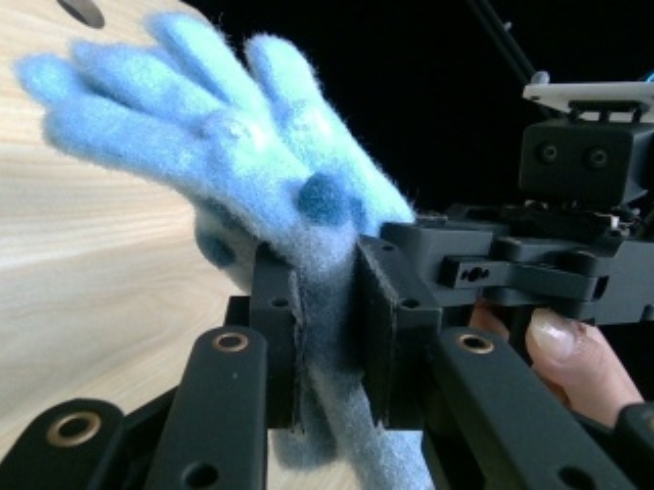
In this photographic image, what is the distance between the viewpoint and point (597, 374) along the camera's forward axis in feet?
0.577

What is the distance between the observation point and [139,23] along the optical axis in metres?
0.431

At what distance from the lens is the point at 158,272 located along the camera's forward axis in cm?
28.4

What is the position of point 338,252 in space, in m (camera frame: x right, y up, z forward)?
(0.002, -0.002, 0.100)

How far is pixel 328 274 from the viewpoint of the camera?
0.099 metres

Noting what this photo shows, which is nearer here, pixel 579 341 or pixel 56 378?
pixel 579 341

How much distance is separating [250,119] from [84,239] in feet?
0.656

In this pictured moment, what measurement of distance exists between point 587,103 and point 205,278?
0.817ft

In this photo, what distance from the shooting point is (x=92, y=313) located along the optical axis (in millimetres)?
230

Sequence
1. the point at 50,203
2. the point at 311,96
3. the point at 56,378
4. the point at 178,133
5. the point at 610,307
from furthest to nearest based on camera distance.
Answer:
1. the point at 50,203
2. the point at 56,378
3. the point at 610,307
4. the point at 311,96
5. the point at 178,133

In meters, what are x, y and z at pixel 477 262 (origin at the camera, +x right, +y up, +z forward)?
(0.044, -0.005, 0.137)

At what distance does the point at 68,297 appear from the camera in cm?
22.3

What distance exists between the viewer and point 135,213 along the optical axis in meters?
0.294

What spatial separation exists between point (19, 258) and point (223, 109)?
0.182 metres

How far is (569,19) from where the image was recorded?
1.099m

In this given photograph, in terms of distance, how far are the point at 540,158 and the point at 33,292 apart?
24.9 cm

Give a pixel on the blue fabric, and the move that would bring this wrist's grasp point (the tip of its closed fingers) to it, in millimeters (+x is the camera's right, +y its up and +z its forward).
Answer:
(262, 166), offset (-13, 24, -20)

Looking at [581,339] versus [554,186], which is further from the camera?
[554,186]
